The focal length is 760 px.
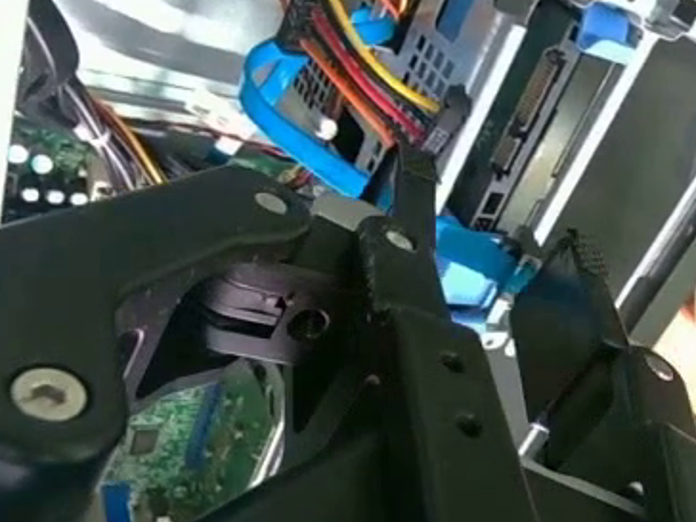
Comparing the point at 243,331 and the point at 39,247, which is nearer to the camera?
the point at 39,247

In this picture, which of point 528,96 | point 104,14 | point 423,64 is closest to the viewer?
point 528,96

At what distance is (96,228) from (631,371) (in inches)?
3.12

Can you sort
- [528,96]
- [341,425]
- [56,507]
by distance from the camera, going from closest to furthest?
[56,507] < [341,425] < [528,96]

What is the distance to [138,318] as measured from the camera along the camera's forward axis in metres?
0.088

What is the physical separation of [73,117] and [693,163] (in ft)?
0.655

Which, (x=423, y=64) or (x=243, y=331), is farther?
(x=423, y=64)

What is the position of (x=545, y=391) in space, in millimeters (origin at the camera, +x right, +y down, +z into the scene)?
(35, 23, 130)

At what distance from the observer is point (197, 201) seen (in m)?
0.105

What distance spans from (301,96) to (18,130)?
0.355 feet

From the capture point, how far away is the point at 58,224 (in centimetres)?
8.8

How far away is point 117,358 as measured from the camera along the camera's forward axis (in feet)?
0.244

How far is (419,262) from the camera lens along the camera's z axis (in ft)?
0.382

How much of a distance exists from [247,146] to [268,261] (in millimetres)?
187

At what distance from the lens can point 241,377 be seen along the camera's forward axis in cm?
39.4

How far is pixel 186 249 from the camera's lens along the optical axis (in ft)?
0.307

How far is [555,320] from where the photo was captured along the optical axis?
14.0 cm

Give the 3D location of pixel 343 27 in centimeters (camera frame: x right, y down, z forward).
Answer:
(-0.1, -5.3, 17.5)

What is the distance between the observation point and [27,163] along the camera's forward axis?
1.019ft

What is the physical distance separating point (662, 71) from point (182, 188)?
214 millimetres

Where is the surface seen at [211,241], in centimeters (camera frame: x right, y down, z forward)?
(-1.7, -0.2, 9.6)

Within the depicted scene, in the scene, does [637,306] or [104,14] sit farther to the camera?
[104,14]
